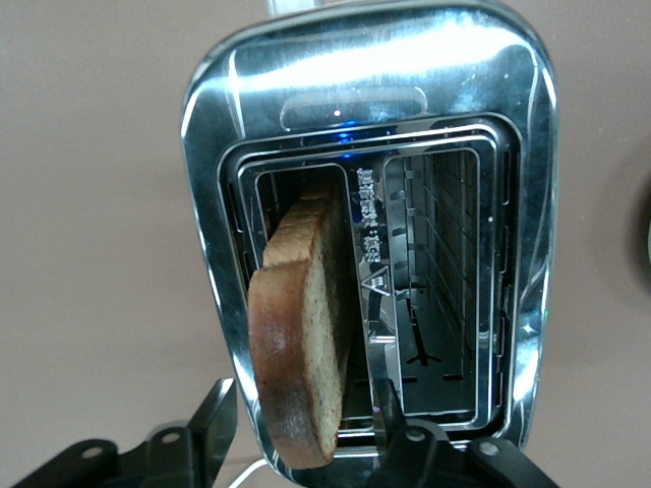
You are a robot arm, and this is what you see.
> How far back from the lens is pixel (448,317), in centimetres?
26.2 cm
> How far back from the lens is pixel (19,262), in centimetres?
39.0 cm
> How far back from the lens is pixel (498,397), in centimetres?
19.6 cm
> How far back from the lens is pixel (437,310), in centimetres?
28.7 cm
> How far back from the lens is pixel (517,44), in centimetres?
13.5 cm
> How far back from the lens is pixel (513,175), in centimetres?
15.2 cm
